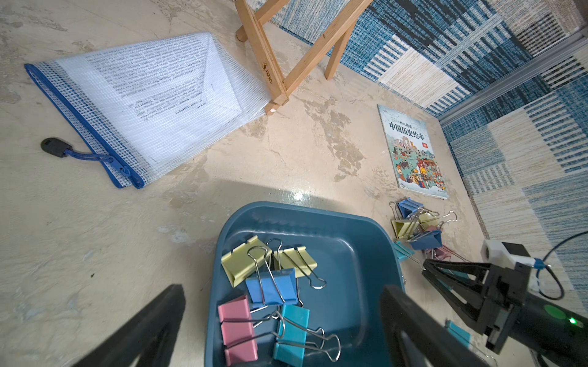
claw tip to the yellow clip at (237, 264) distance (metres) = 0.145
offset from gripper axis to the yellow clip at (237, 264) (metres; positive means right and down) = -0.051, 0.093
